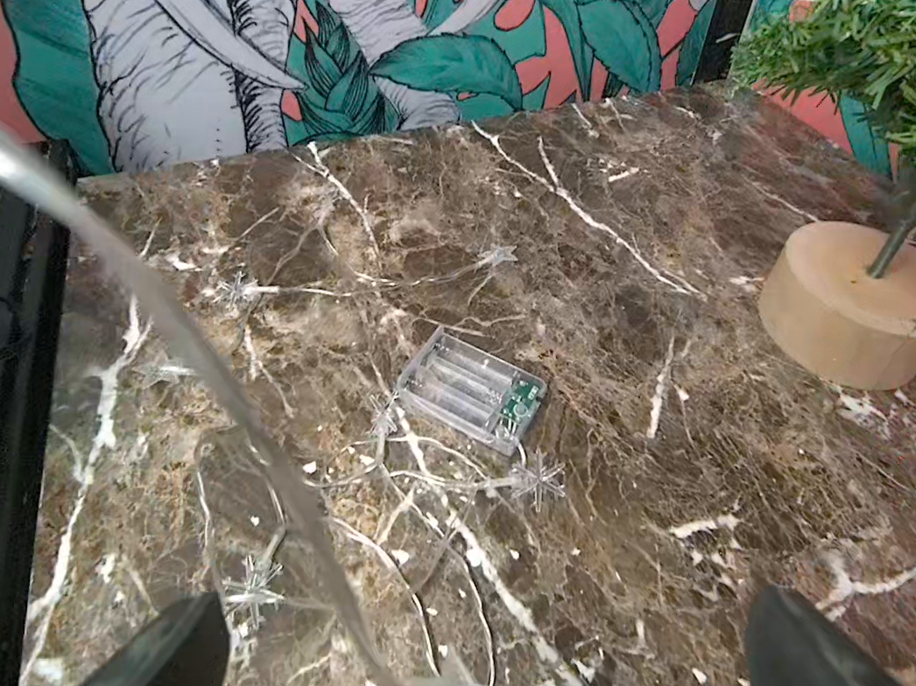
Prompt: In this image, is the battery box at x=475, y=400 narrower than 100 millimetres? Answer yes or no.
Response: yes

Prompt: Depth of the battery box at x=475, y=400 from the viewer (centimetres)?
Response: 35.2

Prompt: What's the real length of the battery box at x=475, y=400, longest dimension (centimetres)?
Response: 8.2

